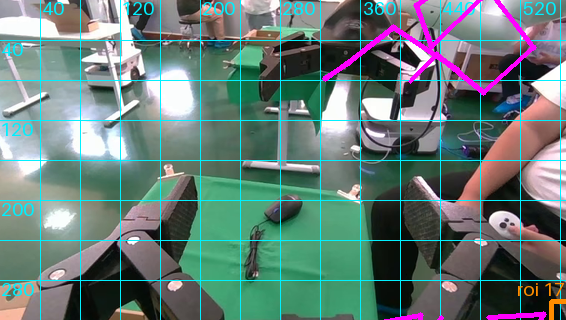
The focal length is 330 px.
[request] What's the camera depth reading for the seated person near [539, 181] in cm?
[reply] 71.3 cm
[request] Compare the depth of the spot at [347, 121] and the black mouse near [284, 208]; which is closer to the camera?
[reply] the black mouse near [284, 208]
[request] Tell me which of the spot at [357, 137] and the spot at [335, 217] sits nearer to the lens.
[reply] the spot at [335, 217]
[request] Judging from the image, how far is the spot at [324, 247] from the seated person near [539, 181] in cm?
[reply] 49.7 cm
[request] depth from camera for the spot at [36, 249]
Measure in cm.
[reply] 162.7 cm
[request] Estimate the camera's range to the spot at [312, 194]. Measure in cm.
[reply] 89.6 cm
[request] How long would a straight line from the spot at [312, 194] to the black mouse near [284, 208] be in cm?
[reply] 12.2 cm
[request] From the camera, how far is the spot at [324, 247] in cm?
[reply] 73.8 cm
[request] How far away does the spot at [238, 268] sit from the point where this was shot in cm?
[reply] 67.6 cm
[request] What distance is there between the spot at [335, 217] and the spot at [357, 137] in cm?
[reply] 187.9 cm
